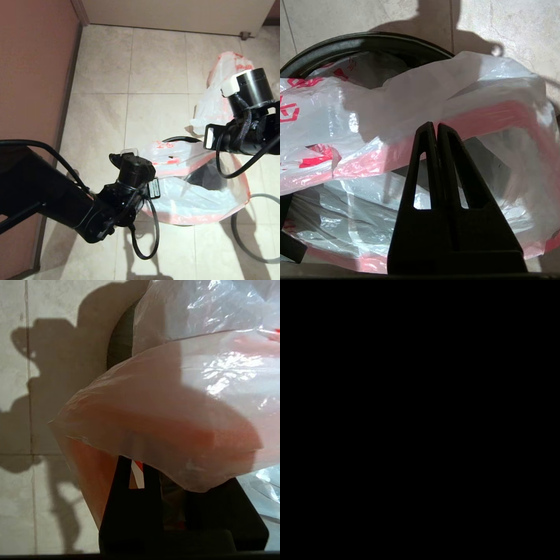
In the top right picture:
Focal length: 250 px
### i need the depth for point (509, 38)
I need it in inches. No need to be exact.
17 inches.

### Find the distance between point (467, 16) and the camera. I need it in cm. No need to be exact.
43 centimetres.

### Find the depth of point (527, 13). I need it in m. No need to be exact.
0.41 metres.

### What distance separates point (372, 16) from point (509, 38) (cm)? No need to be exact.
24 centimetres.

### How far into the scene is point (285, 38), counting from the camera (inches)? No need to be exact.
19 inches.

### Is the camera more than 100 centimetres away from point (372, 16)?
Nope.

